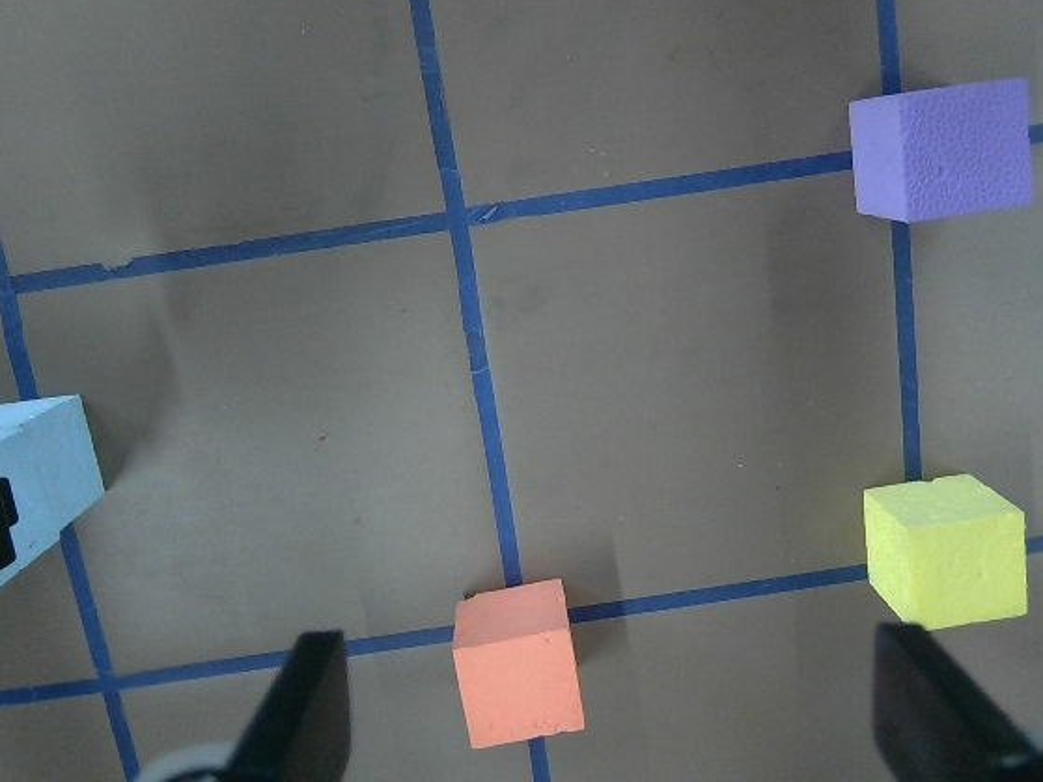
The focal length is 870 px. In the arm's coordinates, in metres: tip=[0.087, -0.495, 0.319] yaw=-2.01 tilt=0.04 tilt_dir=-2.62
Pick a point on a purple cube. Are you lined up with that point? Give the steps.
Purple cube: at (943, 148)
Where the gripper would land: (546, 362)
Error right in the image ≈ 0.182 m
Error up in the image ≈ 0.108 m
Image right, in the arm's axes = (cos(yaw), sin(yaw)) = (cos(-2.01), sin(-2.01)) = (-0.425, -0.905)
Image up, in the arm's axes = (-sin(yaw), cos(yaw)) = (0.905, -0.425)
Move = error right × image right + error up × image up = 0.182 × (-0.425, -0.905) + 0.108 × (0.905, -0.425) = (0.020, -0.211) m
Target = tip + move = (0.087, -0.495) + (0.020, -0.211) = (0.107, -0.706) m
Distance to move = √(0.020² + (-0.211)²) = 0.212 m
Lined up (within 0.02 m)? 0.212 ≥ 0.02, so no
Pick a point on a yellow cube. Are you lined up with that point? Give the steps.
Yellow cube: at (946, 547)
Where the gripper would land: (546, 362)
Error right in the image ≈ 0.201 m
Error up in the image ≈ -0.091 m
Image right, in the arm's axes = (cos(yaw), sin(yaw)) = (cos(-2.01), sin(-2.01)) = (-0.425, -0.905)
Image up, in the arm's axes = (-sin(yaw), cos(yaw)) = (0.905, -0.425)
Move = error right × image right + error up × image up = 0.201 × (-0.425, -0.905) + (-0.091) × (0.905, -0.425) = (-0.168, -0.143) m
Target = tip + move = (0.087, -0.495) + (-0.168, -0.143) = (-0.081, -0.638) m
Distance to move = √((-0.168)² + (-0.143)²) = 0.221 m
Lined up (within 0.02 m)? 0.221 ≥ 0.02, so no
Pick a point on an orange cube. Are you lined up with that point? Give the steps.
Orange cube: at (521, 659)
Where the gripper would land: (546, 362)
Error right in the image ≈ -0.018 m
Error up in the image ≈ -0.145 m
Image right, in the arm's axes = (cos(yaw), sin(yaw)) = (cos(-2.01), sin(-2.01)) = (-0.425, -0.905)
Image up, in the arm's axes = (-sin(yaw), cos(yaw)) = (0.905, -0.425)
Move = error right × image right + error up × image up = -0.018 × (-0.425, -0.905) + (-0.145) × (0.905, -0.425) = (-0.124, 0.078) m
Target = tip + move = (0.087, -0.495) + (-0.124, 0.078) = (-0.037, -0.417) m
Distance to move = √((-0.124)² + 0.078²) = 0.146 m
Lined up (within 0.02 m)? 0.146 ≥ 0.02, so no
